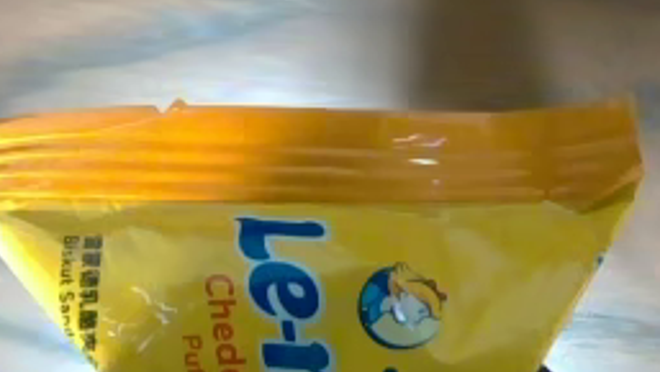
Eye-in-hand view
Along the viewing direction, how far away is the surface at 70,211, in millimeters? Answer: Approx. 76 millimeters
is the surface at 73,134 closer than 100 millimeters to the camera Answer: Yes
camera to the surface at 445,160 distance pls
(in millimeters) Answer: Approx. 77 millimeters
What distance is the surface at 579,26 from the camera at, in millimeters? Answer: Approx. 160 millimeters
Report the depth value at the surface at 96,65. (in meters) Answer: Approx. 0.179 meters
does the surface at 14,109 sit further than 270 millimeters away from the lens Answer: No
